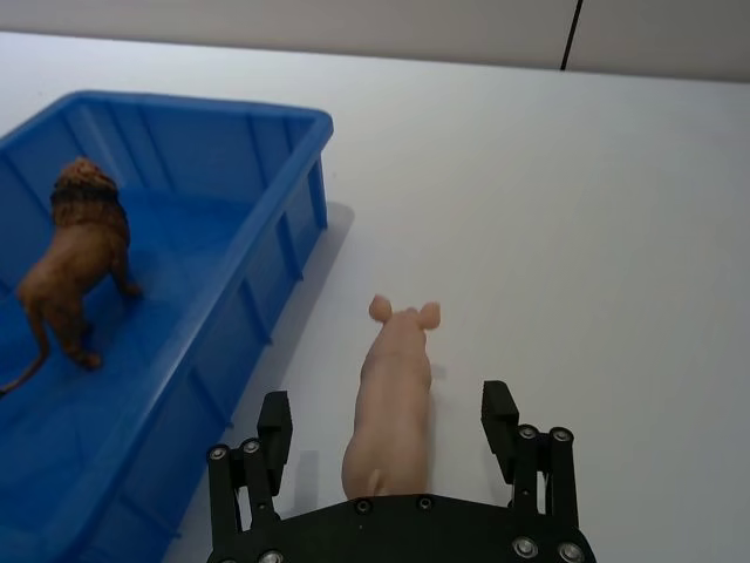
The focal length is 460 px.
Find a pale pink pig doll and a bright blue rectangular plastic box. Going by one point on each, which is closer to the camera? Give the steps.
Pale pink pig doll: at (389, 450), depth ≈ 15.4 cm
Bright blue rectangular plastic box: at (219, 178), depth ≈ 30.7 cm
Compare the depths: 15.4 < 30.7
Answer: pale pink pig doll
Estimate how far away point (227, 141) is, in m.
0.28
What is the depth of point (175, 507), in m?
0.18
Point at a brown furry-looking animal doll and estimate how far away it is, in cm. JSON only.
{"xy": [87, 251], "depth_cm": 22.5}
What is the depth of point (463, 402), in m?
0.22
